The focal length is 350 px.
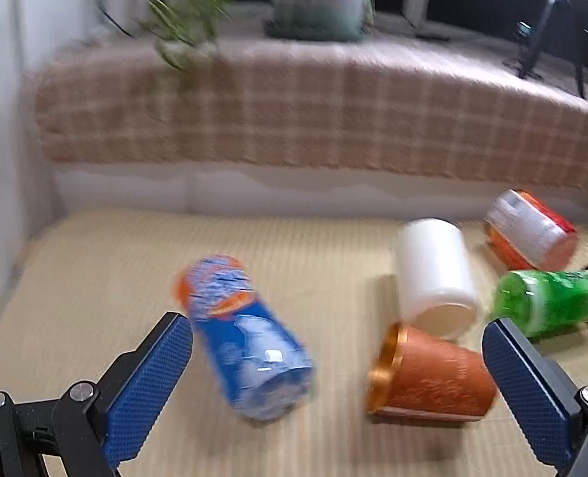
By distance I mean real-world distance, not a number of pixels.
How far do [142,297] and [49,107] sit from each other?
0.272m

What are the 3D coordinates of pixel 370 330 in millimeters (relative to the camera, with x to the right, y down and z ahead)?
(65, 81, 295)

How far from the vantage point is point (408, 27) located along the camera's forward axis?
886 millimetres

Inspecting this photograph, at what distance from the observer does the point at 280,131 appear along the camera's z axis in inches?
14.48

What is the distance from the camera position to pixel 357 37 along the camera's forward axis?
1.299ft

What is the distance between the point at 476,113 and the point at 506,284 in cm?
19.5

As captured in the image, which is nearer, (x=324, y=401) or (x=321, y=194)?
(x=324, y=401)

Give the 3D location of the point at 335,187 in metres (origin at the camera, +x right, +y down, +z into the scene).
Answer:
(0.049, -0.061, 0.415)

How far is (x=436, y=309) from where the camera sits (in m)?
0.250

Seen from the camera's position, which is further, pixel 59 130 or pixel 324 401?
pixel 59 130

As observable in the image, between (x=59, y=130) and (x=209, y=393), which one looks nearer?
(x=209, y=393)

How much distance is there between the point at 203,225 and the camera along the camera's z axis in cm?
40.5

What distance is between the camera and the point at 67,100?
1.111ft

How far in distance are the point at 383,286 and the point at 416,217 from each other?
14.4 cm

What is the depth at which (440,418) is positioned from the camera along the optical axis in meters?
0.204

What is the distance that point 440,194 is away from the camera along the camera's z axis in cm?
41.6

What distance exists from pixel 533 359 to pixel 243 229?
350mm
